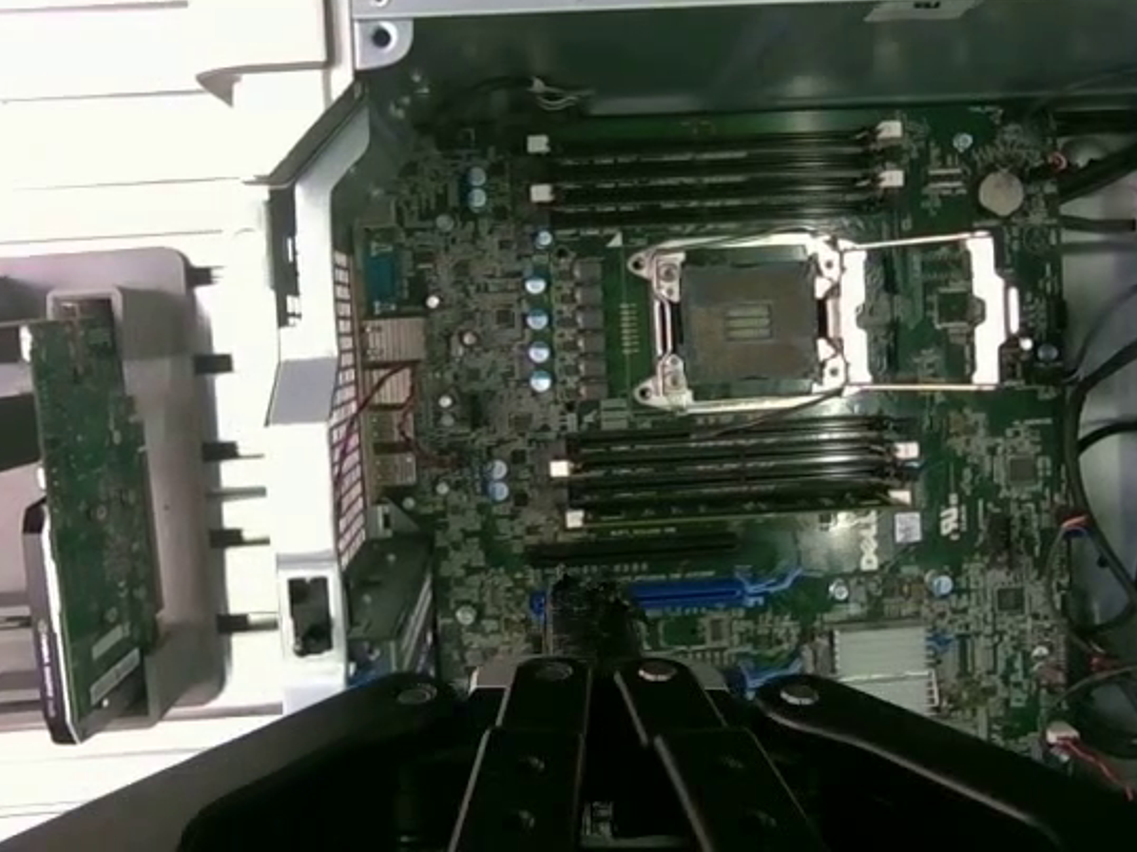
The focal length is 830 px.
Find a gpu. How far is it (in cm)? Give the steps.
Location: (91, 515)
Edge pixels: (89, 298), (97, 726)
Size in the image = sqrt((97 - 89)^2 + (726 - 298)^2) = 428 px
Physical size ≈ 16.4 cm
Distance from the camera = focal length * physical size / size in the image = 830 * 16.4 / 428 = 31.8 cm
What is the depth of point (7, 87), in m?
0.368
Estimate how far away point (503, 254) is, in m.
0.358
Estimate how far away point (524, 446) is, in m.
0.361
